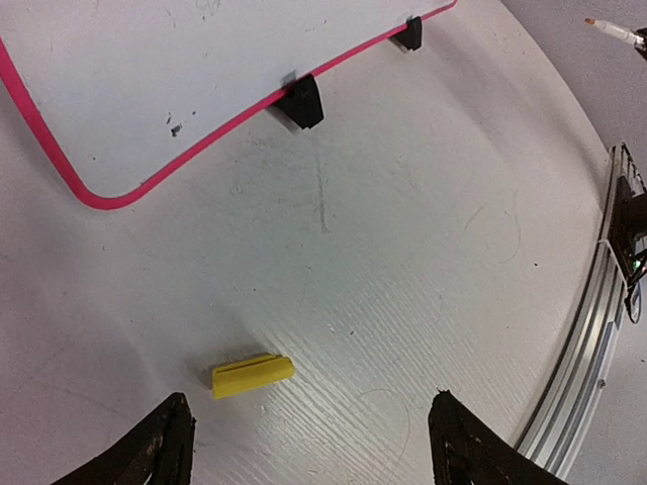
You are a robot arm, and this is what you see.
- The spot at pixel (264, 365) is how far from the camera in centimeters?
- 16.1cm.
- Which is more close to camera, the spot at pixel (167, 373) or the spot at pixel (310, 85)?
- The spot at pixel (167, 373).
- What is the direct line distance between the spot at pixel (98, 81) and the spot at pixel (253, 384) in centimeters?
- 14.7cm.
- So how far away from us is the spot at pixel (23, 301) in this picture in centimeters?
- 12.8cm.
